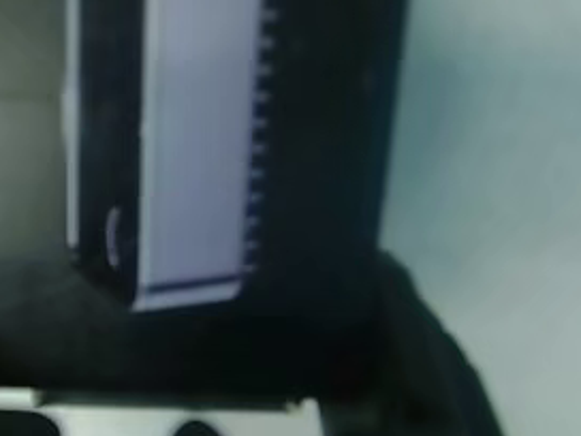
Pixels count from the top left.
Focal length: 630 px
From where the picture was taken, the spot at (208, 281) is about 3.6 in away.
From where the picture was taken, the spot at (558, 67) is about 4.9 in away.
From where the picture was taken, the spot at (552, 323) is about 5.4 in away.
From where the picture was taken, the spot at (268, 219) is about 3.6 in away.
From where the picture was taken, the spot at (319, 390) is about 3.8 in away.
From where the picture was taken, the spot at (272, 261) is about 3.6 in away.
